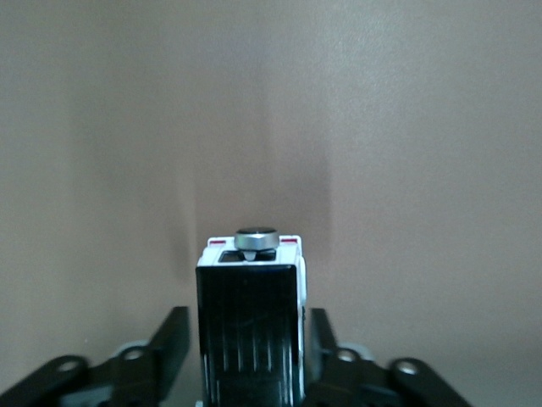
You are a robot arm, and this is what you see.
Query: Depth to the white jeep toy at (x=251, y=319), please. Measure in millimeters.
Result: 122 mm
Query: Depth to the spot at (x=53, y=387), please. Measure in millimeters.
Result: 97 mm
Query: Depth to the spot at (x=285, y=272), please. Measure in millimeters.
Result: 120 mm
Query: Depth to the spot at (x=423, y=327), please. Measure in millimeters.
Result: 151 mm
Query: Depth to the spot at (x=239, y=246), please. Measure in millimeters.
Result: 128 mm
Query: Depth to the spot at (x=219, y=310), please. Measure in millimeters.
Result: 122 mm
